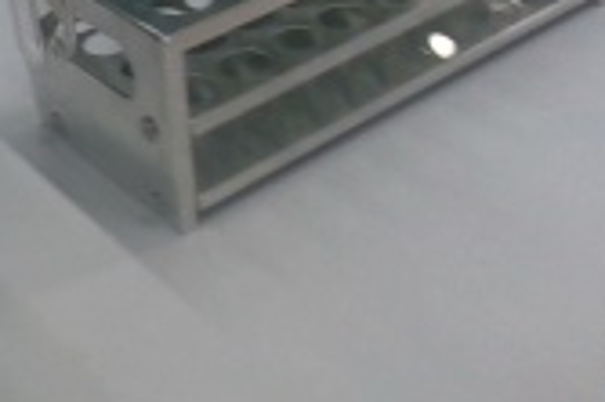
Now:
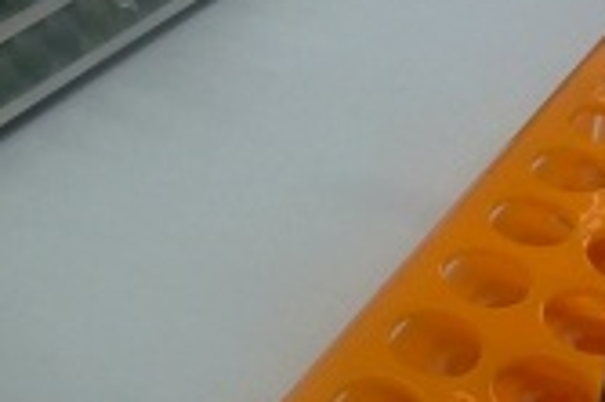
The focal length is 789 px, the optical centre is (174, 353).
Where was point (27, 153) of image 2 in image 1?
[353, 173]
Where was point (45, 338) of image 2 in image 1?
[395, 386]
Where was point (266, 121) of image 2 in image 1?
out of view
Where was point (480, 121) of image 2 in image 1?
out of view
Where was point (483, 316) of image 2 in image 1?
out of view
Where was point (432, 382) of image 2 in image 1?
out of view
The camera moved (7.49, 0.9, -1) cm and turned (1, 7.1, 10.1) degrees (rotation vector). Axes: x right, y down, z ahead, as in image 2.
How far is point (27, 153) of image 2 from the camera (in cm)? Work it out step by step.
In image 1: (353, 173)
Lens distortion: small
With the camera's turn undone = (353, 173) rotated by (-1, -7.1, -10.1) degrees = (220, 171)
Disparity in x = 220 - 27 = 193 px
Pixels from centre = 220 - 174 = 46 px
Depth = (focal length * move right - pixels from centre * move ahead) / disparity = (789 * 7.49 - 46 * (-1)) / 193 = (5909.61 - (-46)) / 193 = 5955.61 / 193 = 30.9 cm
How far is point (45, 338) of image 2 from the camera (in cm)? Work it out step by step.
In image 1: (395, 386)
Lens distortion: small
With the camera's turn undone = (395, 386) rotated by (-1, -7.1, -10.1) degrees = (297, 369)
Disparity in x = 297 - 45 = 252 px
Pixels from centre = 297 - 174 = 123 px
Depth = (focal length * move right - pixels from centre * move ahead) / disparity = (789 * 7.49 - 123 * (-1)) / 252 = (5909.61 - (-123)) / 252 = 6032.61 / 252 = 23.9 cm
